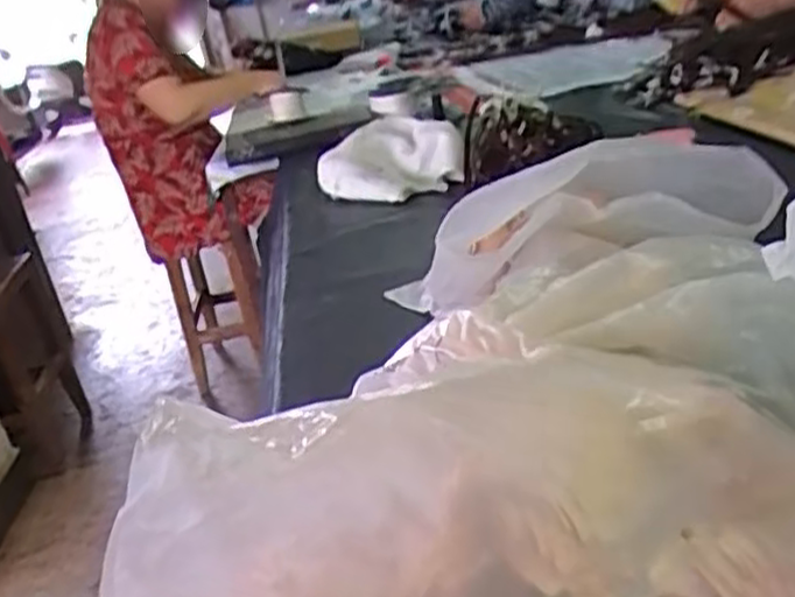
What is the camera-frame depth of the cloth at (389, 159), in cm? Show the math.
Edge pixels: (317, 160), (463, 160)
True size across the view ≈ 20.5 cm
Size in the image = 463 − 317 = 146 px
Focal length ≈ 840 px
Depth = focal length × true size ÷ size in the image = 840 × 20.5 ÷ 146 = 117.9 cm
